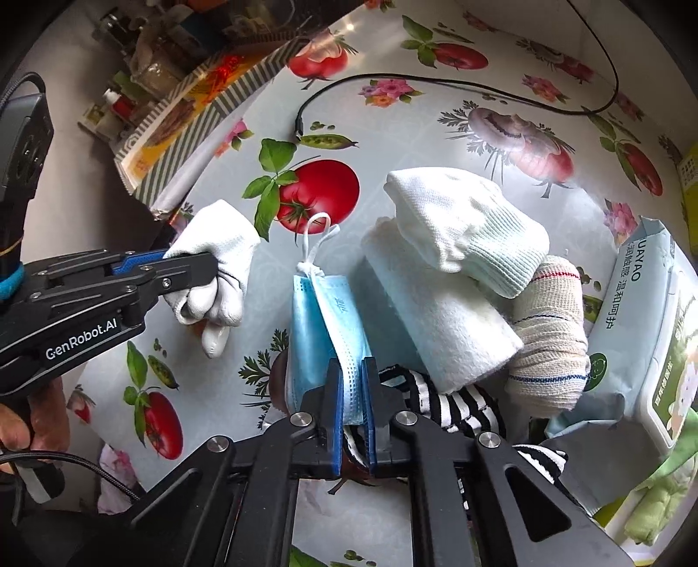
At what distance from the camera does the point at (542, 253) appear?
3.9in

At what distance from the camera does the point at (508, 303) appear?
4.7in

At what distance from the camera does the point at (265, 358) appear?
6.9in

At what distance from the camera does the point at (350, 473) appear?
5.6in

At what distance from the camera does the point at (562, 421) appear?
3.7in

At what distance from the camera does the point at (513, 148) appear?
6.3in

